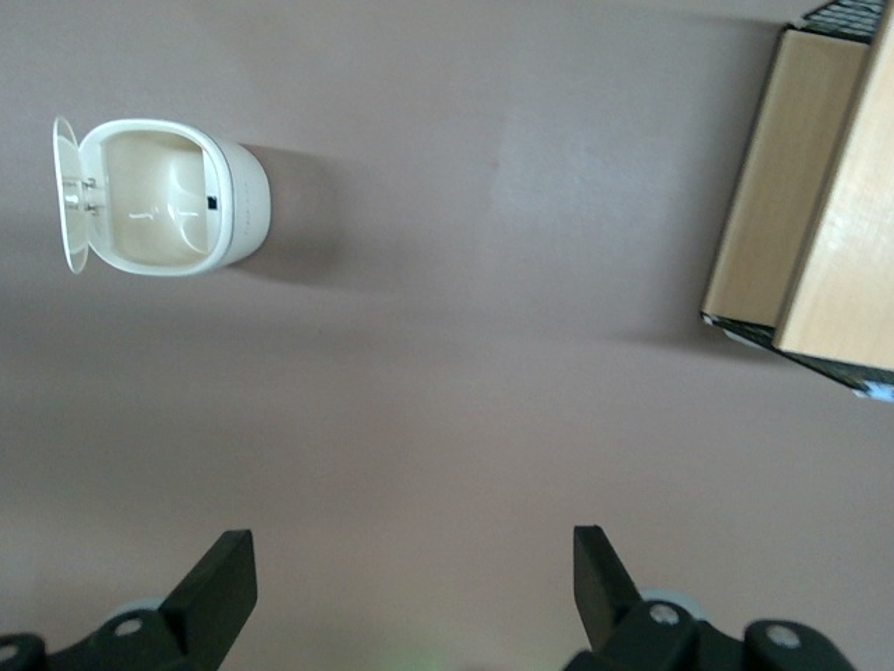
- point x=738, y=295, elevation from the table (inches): 0.8
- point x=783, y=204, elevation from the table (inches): 0.9
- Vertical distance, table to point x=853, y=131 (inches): 6.3
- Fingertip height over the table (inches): 18.1
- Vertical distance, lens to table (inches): 23.5
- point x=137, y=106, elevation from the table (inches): 0.0
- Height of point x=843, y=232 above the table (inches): 6.4
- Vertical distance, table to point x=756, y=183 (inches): 0.8
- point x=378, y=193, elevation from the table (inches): 0.0
